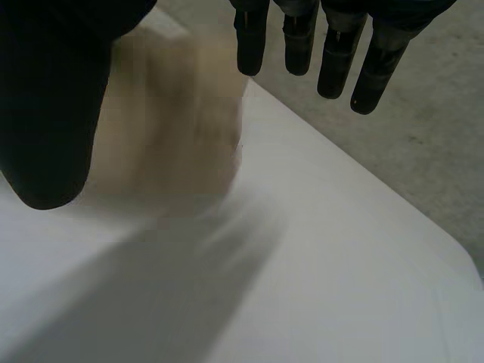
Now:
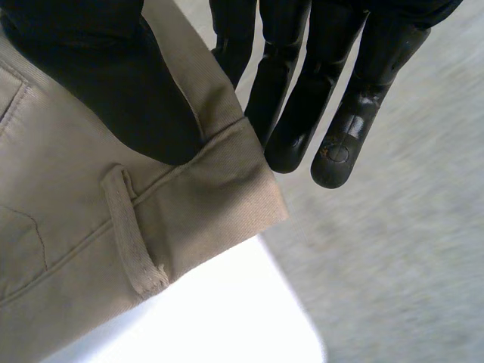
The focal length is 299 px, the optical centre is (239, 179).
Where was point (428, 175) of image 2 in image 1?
out of view
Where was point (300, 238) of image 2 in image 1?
[396, 136]
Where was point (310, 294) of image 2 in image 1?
[427, 194]
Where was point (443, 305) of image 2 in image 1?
out of view
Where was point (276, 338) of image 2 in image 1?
[416, 240]
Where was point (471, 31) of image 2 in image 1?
out of view
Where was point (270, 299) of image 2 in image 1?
[389, 207]
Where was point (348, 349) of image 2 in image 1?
out of view
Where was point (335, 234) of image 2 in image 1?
[437, 114]
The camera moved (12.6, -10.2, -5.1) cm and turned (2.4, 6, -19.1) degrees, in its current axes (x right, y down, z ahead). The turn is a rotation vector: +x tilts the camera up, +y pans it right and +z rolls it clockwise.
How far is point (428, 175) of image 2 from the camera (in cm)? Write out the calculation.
Same point in image 1: out of view, so can't triangulate
Depth ~ 57.9 cm
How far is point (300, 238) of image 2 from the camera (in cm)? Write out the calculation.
Same point in image 1: (396, 136)
Lens distortion: small
Corrected for the turn = (396, 136) rotated by (-2.4, -6, 19.1) degrees = (361, 196)
Shift in x = 361 - 300 = 61 px
Pixels from centre = 361 - 239 = 122 px
Depth = (focal length * move right - pixels from centre * move ahead) / shift = (299 * 12.6 - 122 * (-5.1)) / 61 = (3767.4 - (-622.2)) / 61 = 4389.6 / 61 = 72.0 cm
